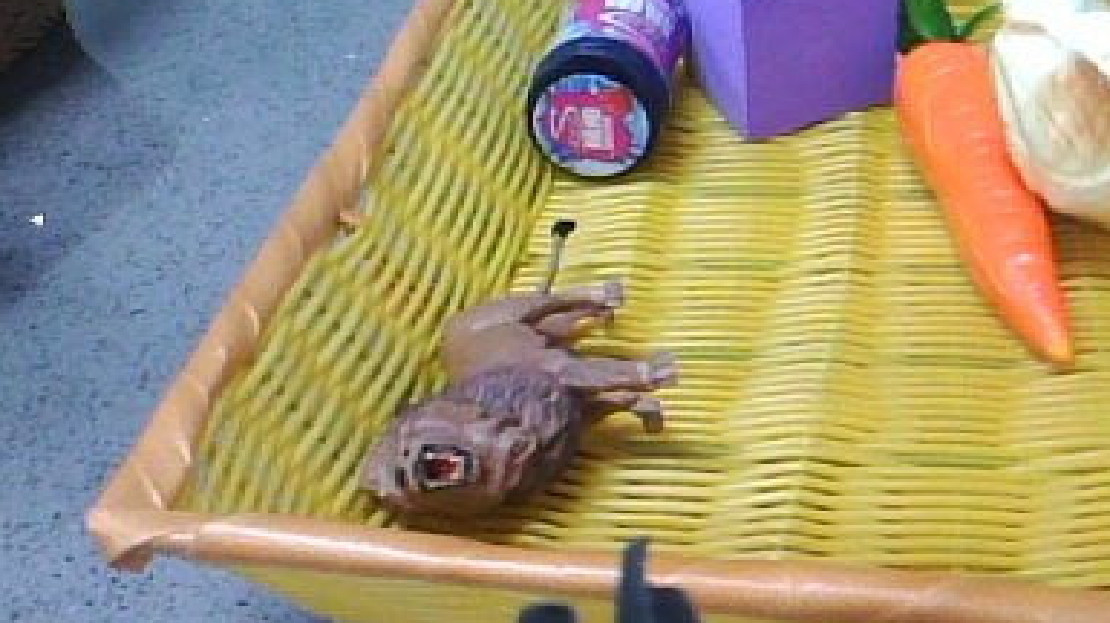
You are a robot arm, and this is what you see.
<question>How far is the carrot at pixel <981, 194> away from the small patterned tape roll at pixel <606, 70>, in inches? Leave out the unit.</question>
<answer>5.0</answer>
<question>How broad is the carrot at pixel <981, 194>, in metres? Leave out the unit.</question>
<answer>0.027</answer>
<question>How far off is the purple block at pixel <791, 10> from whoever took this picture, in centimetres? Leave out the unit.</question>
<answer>48.1</answer>
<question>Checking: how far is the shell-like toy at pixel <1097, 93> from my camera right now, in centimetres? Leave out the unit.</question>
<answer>40.5</answer>
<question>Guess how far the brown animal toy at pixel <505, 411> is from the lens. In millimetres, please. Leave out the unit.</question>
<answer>342</answer>
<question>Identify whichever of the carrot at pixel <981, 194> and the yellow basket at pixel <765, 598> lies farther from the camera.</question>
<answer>carrot</answer>
